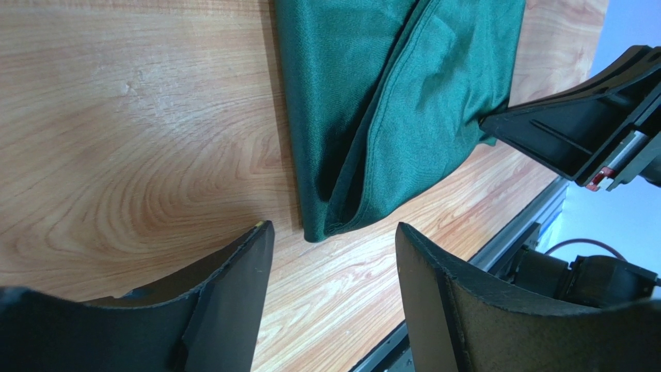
**Question:** What's the camera's distance to point column 251, row 33?
**Answer:** 12.3 cm

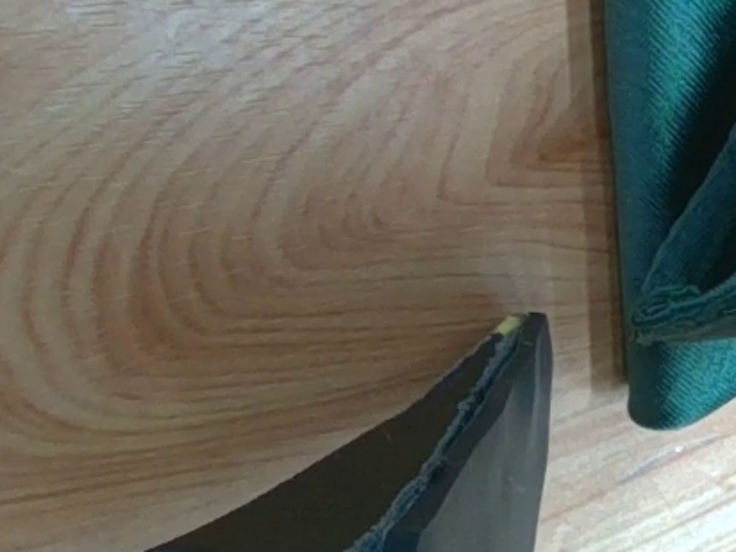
**Question:** What's the camera's distance to point column 70, row 318?
**Answer:** 12.5 cm

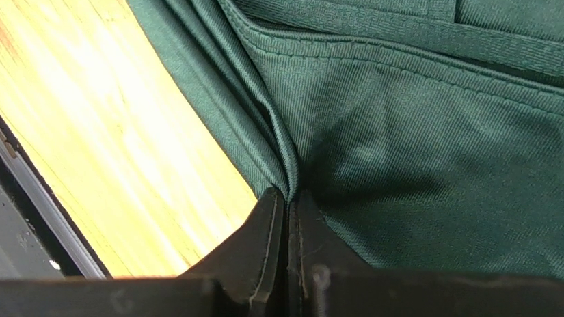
**Question:** What's the camera's distance to point column 342, row 195?
**Answer:** 14.3 cm

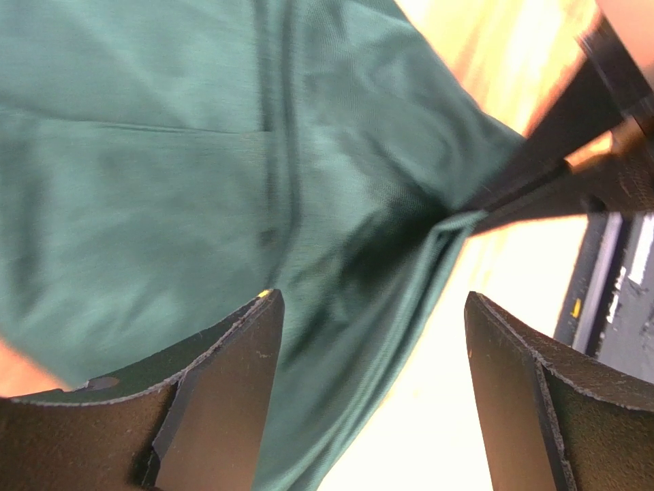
**Question:** What's the camera's distance to point column 142, row 202?
**Answer:** 18.2 cm

